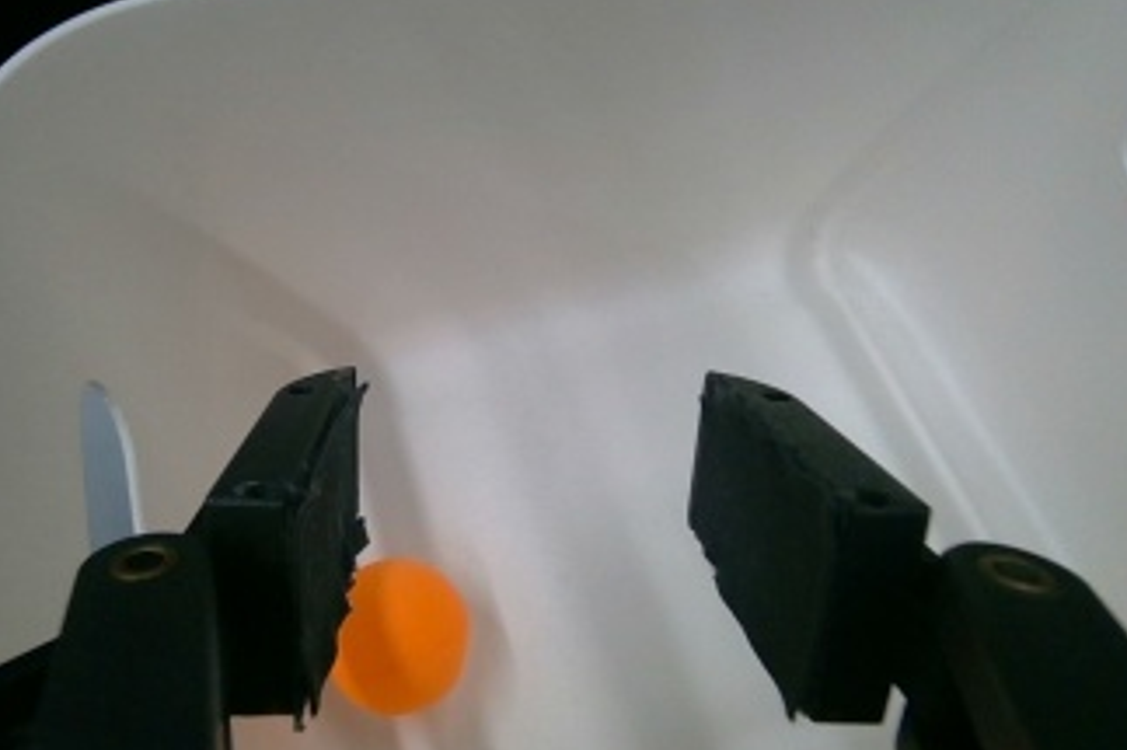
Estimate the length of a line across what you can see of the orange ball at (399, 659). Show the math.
True span ≈ 4.2 cm
Endpoints: (385, 716), (423, 564)
Span in pixels = √((423 − 385)² + (716 − 564)²) = 157 px
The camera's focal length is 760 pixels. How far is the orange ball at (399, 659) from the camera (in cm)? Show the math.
Distance = focal length × true span / span in pixels = 760 × 4.2 / 157 = 20.3 cm
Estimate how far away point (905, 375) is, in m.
0.255
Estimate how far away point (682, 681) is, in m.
0.220
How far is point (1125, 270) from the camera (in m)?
0.193
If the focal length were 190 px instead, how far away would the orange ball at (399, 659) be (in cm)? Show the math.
Distance = focal length × true span / span in pixels = 190 × 4.2 / 157 = 5.1 cm
